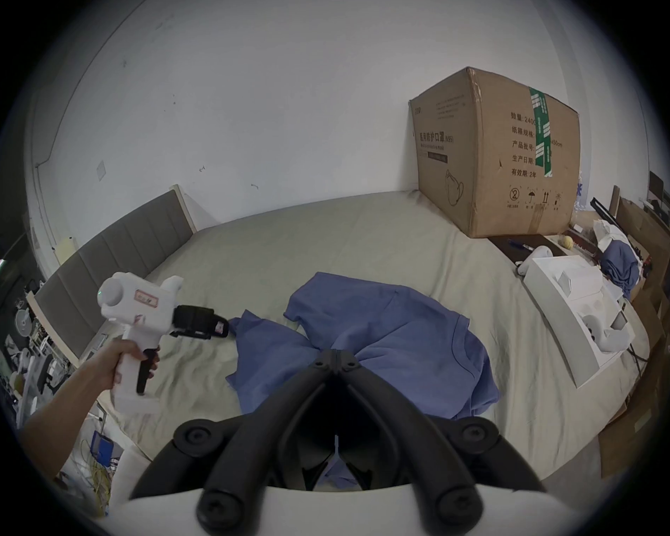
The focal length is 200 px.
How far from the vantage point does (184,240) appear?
1106 millimetres

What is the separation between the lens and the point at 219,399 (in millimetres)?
247

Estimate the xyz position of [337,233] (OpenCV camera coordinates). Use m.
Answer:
(0.009, -0.116, 0.666)

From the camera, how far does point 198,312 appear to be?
0.256 metres

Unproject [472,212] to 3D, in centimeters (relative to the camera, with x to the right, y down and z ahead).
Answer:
(40.3, -16.3, 48.7)

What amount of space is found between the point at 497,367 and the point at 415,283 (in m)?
0.233

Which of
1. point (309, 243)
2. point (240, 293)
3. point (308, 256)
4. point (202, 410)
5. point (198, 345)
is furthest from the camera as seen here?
point (309, 243)

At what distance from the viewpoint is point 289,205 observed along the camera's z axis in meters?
1.141

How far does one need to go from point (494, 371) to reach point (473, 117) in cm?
56.6

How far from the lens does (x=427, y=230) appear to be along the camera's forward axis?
1.920 ft

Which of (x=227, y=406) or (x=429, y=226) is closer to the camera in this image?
(x=227, y=406)

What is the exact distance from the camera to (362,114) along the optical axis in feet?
2.688

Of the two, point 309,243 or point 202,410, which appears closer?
point 202,410

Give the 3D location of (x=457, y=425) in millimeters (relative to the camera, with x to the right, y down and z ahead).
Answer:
(45, 58, 49)

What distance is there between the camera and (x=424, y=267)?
1.436 feet

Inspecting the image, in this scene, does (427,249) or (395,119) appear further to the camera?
(395,119)

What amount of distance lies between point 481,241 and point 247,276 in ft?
2.267

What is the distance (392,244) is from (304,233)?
1.063 ft

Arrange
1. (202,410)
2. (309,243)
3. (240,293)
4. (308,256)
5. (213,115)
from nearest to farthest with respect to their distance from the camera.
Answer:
(202,410), (240,293), (308,256), (309,243), (213,115)

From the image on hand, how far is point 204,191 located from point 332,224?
3.232 feet

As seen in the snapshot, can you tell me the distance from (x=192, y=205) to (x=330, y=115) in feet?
3.567

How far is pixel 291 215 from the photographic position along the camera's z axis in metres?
0.939

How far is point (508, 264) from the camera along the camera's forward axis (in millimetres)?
382
